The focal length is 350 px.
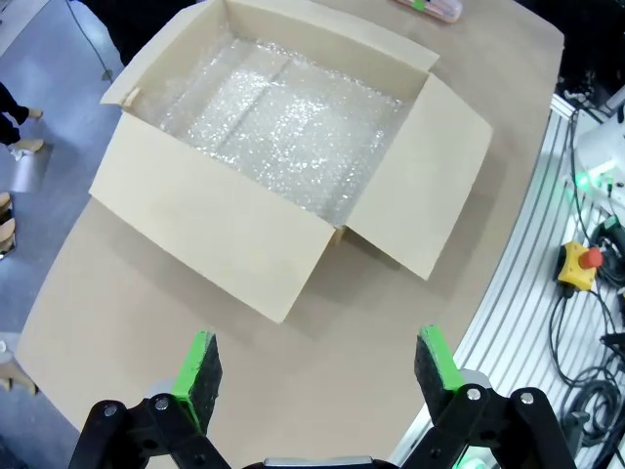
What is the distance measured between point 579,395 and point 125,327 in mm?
866

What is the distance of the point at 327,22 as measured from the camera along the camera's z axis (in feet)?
1.508

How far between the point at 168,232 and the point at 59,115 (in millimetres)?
1857

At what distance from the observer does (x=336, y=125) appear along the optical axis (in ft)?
1.686

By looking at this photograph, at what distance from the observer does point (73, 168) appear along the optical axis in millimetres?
1479

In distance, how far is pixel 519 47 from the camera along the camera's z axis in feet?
1.866

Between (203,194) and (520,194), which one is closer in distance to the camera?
(203,194)

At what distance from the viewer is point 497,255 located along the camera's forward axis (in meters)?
0.475

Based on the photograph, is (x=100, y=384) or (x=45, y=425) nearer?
(x=100, y=384)

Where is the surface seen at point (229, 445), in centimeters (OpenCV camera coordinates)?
(-11.3, 28.2, 42.1)

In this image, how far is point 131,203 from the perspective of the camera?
0.421 m

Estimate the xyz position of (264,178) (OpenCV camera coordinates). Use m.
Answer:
(-0.068, -0.087, 0.496)

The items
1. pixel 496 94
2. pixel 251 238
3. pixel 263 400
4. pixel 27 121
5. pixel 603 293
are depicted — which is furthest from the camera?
pixel 27 121

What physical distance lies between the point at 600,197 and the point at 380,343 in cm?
66.8

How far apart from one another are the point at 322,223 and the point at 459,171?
19.3 centimetres

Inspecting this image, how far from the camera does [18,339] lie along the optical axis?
1255 mm

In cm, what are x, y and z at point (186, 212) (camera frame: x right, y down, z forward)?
(-15.2, -3.3, 40.8)

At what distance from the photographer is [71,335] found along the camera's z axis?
1.494ft

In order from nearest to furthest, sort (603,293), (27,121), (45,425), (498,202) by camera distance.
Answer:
(498,202) → (603,293) → (45,425) → (27,121)

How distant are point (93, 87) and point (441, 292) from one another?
2.052 m

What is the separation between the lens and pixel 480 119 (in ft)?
1.443

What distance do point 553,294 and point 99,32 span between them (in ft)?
8.647

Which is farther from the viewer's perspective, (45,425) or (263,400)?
(45,425)
